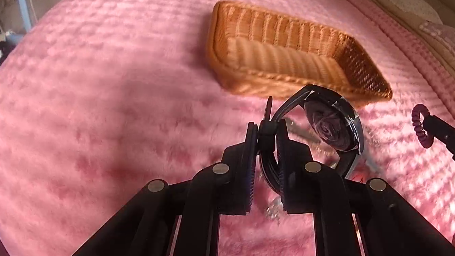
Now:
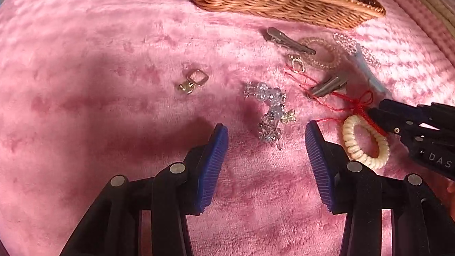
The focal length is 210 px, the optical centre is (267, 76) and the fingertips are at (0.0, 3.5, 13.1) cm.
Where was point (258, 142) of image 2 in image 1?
[263, 218]
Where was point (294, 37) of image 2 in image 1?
[304, 125]
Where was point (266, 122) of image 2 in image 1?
[271, 203]
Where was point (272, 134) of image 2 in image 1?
[274, 213]
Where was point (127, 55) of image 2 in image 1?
[163, 135]
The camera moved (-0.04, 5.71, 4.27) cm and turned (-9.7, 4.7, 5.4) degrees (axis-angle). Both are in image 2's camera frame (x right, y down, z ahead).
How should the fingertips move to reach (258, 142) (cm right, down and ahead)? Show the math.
Same point in image 1: (263, 218)
Lens distortion: too large to triangulate
Depth by eye ≈ 13.8 cm
Right of the camera ≈ -0.7 cm
Down from the camera ≈ 4.5 cm
From the fingertips = (right, down, depth) − fingertips = (-0.7, 4.5, 13.8) − (0.0, 3.5, 13.1) = (-0.7, 1.0, 0.7) cm
Between the fingers? maybe
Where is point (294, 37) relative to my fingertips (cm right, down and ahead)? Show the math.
Same point in image 1: (304, 125)
Lens distortion: small
Corrected for the turn = (304, 125) rotated by (9.7, -4.7, -5.4) degrees = (288, 86)
Parallax in y = 86 − 37 = 49 px
Pixels from centre = 86 − 76 = 10 px
Depth = (focal length × move down − pixels from centre × move ahead) / parallax = (210 × 5.71 − 10 × 4.27) / 49 = (1199.1 − 42.7) / 49 = 1156.4 / 49 = 23.6 cm
Right of the camera = (x − centre x) × depth / focal length = (294 − 267) × 23.6 / 210 = 3.0 cm
Down from the camera = (y − centre y) × depth / focal length = (37 − 76) × 23.6 / 210 = -4.4 cm
From the fingertips = (right, down, depth) − fingertips = (3.0, -4.4, 23.6) − (0.0, 3.5, 13.1) = (3.0, -7.9, 10.5) cm
Between the fingers? no
